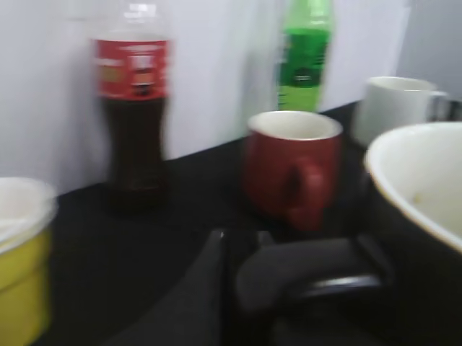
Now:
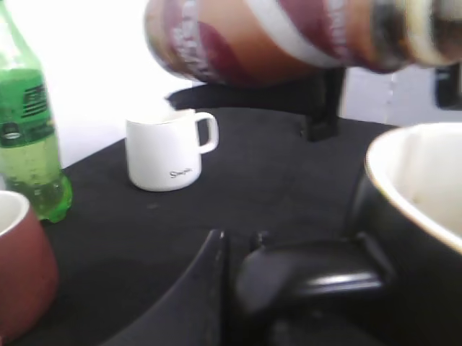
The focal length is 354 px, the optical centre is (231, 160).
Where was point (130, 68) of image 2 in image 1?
[356, 46]
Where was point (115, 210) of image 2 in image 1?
[350, 158]
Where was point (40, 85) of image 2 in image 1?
[327, 42]
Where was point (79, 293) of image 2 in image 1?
[344, 205]
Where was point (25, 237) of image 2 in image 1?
[337, 144]
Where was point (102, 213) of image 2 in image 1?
[339, 157]
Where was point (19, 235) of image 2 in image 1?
[336, 141]
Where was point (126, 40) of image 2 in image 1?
[361, 21]
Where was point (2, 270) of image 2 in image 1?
[324, 162]
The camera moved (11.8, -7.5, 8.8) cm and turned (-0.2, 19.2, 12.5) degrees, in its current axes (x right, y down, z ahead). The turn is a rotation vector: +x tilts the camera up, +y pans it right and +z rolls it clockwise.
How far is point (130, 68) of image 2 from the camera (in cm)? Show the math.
In image 1: (356, 46)
Lens distortion: small
Without the rotation = (356, 46) rotated by (0.2, -19.2, -12.5) degrees = (207, 39)
Parallax in x = 207 − 130 = 77 px
Pixels from centre = 207 − 231 = -24 px
Depth = (focal length × move right − pixels from centre × move ahead) / parallax = (354 × 11.8 − (-24) × 8.8) / 77 = (4177.2 − (-211.2)) / 77 = 4388.4 / 77 = 57.0 cm
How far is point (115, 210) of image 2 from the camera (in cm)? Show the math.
In image 1: (350, 158)
Lens distortion: small
Without the rotation = (350, 158) rotated by (0.2, -19.2, -12.5) degrees = (225, 145)
Parallax in x = 225 − 115 = 110 px
Pixels from centre = 225 − 231 = -6 px
Depth = (focal length × move right − pixels from centre × move ahead) / parallax = (354 × 11.8 − (-6) × 8.8) / 110 = (4177.2 − (-52.8)) / 110 = 4230 / 110 = 38.5 cm
